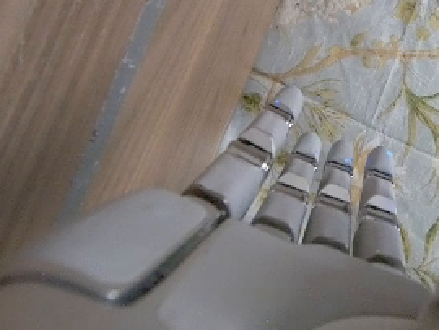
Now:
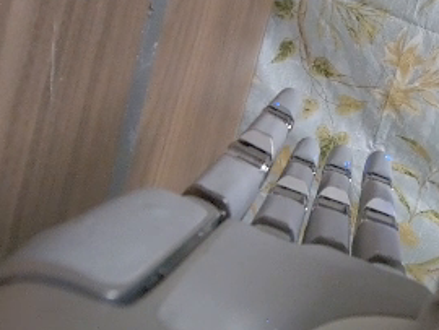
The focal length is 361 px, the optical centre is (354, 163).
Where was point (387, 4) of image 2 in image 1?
[349, 108]
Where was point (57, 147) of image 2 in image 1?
out of view
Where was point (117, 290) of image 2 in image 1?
on the gripper
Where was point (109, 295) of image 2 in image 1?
on the gripper
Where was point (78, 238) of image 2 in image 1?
on the gripper
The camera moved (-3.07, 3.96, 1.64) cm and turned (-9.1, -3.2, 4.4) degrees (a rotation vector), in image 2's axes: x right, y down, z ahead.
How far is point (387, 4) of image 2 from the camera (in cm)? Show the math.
Match in image 1: (349, 108)
Lens distortion: small, but non-square pixels can throw off triangulation
Estimated depth ≈ 44.7 cm
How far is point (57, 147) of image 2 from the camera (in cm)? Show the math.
Match in image 1: out of view, so can't triangulate
Estimated depth ≈ 16.1 cm
